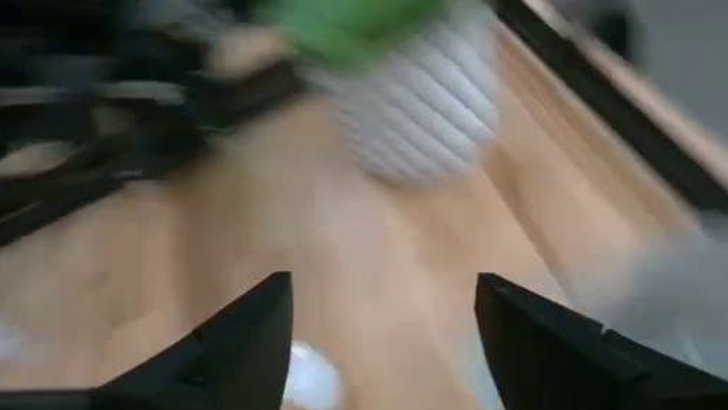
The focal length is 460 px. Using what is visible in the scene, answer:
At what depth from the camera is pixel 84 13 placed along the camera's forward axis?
11.09 inches

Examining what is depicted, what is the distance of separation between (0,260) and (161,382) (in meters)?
0.628

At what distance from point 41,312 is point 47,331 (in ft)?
0.097

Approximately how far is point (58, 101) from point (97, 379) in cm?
24.5

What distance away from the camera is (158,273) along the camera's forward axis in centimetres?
43.2

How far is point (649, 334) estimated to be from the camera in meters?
0.262

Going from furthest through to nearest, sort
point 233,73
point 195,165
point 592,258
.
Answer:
point 233,73
point 195,165
point 592,258

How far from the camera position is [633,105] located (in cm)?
37.0

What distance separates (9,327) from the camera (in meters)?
0.455

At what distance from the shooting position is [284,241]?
1.328ft

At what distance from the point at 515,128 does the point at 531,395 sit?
0.348m

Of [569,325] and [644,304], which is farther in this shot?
[644,304]

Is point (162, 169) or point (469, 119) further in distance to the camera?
point (162, 169)

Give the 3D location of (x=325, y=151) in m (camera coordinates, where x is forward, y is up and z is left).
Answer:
(0.458, 0.053, 0.039)

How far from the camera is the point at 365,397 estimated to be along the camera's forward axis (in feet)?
0.989

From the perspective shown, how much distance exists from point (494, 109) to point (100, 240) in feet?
1.401

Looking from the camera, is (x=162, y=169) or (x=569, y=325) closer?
(x=569, y=325)

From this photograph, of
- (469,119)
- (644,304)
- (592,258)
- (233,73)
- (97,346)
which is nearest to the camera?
(644,304)

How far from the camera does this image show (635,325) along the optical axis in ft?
0.829

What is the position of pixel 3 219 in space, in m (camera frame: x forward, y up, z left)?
(0.553, -0.018, 0.453)

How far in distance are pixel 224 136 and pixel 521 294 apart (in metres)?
0.486

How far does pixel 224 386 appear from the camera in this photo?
0.199ft

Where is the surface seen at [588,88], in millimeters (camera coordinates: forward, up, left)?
(398, 98, -189)
